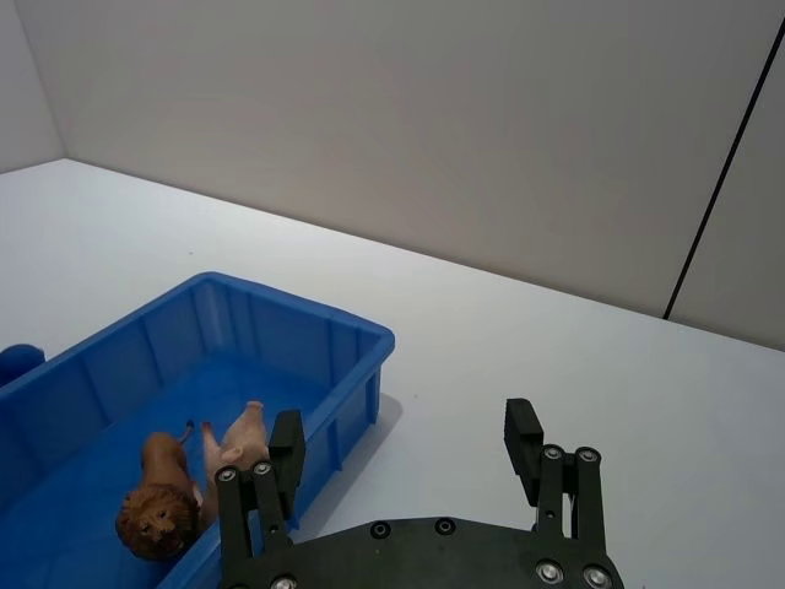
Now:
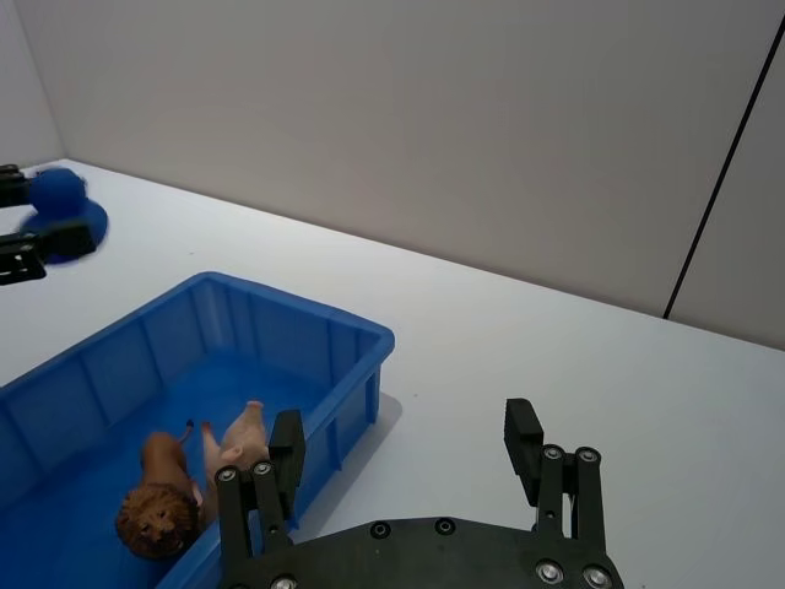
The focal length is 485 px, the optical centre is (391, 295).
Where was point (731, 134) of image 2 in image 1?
[731, 135]
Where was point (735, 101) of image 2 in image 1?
[734, 102]
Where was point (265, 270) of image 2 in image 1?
[265, 270]
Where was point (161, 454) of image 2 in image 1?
[161, 455]
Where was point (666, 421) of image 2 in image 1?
[665, 422]
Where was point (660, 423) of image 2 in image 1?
[659, 424]
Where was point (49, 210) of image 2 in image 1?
moved
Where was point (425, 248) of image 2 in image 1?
[424, 248]
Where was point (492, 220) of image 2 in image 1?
[492, 220]
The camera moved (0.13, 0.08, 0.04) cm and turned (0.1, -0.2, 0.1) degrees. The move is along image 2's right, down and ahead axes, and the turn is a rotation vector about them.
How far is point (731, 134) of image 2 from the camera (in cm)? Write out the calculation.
In image 1: (731, 135)
Lens distortion: small
Without the rotation = (731, 135) rotated by (-0.1, 0.2, -0.1) degrees = (733, 135)
Disparity in x = 733 - 731 = 2 px, too small to triangulate
Depth ≈ 38.0 cm
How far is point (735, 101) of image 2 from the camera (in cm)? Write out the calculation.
In image 1: (734, 102)
Lens distortion: small
Without the rotation = (734, 102) rotated by (-0.1, 0.2, -0.1) degrees = (736, 102)
Disparity in x = 736 - 735 = 1 px, too small to triangulate
Depth ≈ 36.9 cm
